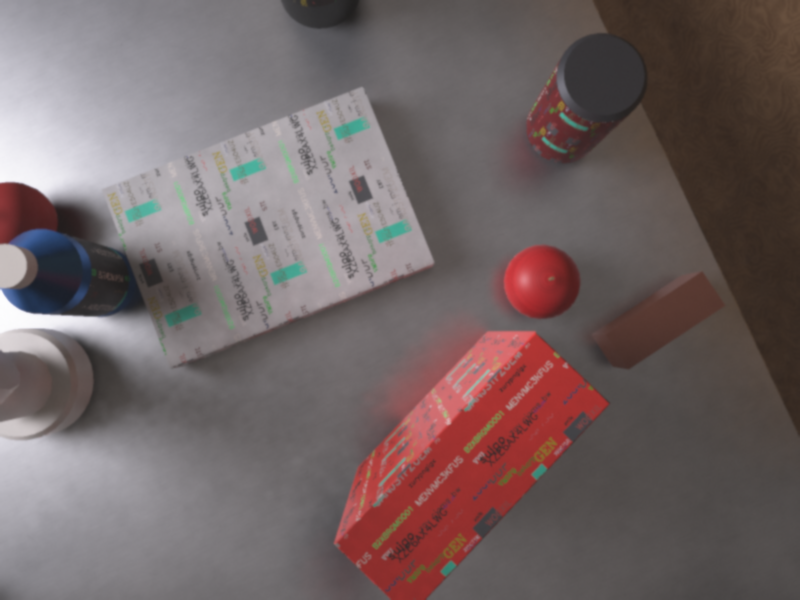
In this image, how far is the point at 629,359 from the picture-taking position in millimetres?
532

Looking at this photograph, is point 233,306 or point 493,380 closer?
point 493,380

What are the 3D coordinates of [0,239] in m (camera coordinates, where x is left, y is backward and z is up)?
(0.326, -0.522, 0.049)

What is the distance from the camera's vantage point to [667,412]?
570 millimetres

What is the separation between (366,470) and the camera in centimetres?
50.0

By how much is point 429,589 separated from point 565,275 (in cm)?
26.9

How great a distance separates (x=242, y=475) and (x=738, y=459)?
0.440m

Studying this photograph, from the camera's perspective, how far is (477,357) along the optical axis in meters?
0.488

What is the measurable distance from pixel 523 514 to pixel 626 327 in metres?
0.187

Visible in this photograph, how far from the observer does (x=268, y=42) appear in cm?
58.6

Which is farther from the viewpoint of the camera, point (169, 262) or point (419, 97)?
point (419, 97)

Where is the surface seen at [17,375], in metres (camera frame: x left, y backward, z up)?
(0.275, -0.461, -0.054)

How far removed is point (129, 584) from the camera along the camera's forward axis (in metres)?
0.563

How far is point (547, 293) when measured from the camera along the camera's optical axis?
1.698 feet

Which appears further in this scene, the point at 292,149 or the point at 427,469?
the point at 292,149

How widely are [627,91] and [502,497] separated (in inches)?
11.73

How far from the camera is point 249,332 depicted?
54.4cm
